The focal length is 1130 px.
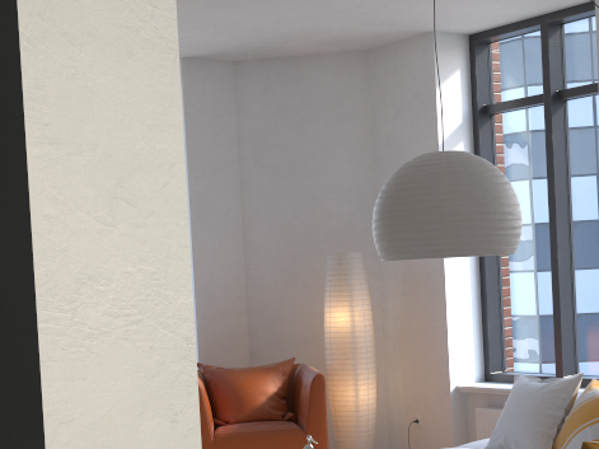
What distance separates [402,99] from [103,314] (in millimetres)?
7183

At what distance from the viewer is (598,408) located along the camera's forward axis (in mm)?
5290

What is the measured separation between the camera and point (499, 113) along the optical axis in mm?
7925

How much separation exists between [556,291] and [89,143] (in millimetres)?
6723

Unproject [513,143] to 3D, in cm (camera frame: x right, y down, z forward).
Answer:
(145, -55, 782)

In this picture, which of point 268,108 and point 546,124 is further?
point 268,108

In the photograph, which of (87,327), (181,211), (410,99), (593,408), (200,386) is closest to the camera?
(87,327)

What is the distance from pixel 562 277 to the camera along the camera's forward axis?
24.3 ft

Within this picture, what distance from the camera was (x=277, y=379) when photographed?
744 centimetres

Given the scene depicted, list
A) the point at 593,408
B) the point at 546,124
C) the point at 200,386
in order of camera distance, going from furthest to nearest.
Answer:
the point at 546,124, the point at 200,386, the point at 593,408

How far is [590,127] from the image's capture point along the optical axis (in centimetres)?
733

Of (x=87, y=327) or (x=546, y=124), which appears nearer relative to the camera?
(x=87, y=327)

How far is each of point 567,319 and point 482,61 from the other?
6.20ft

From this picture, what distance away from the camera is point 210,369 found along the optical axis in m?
7.48

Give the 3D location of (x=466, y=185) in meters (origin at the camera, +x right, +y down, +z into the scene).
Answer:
(0.64, -0.15, 4.37)

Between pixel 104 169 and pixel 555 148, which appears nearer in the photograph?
pixel 104 169

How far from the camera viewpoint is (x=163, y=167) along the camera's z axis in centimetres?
98

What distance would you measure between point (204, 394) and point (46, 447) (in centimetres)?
618

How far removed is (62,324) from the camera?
91 centimetres

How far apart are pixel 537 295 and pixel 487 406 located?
82cm

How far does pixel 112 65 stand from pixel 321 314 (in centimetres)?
733

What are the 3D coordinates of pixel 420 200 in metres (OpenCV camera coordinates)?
(0.46, -0.09, 4.38)

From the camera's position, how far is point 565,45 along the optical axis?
7.48 metres
